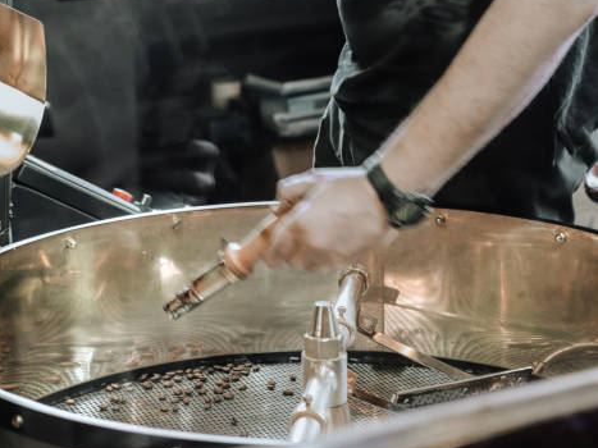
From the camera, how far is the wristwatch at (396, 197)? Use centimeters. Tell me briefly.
The depth is 114.1 centimetres.

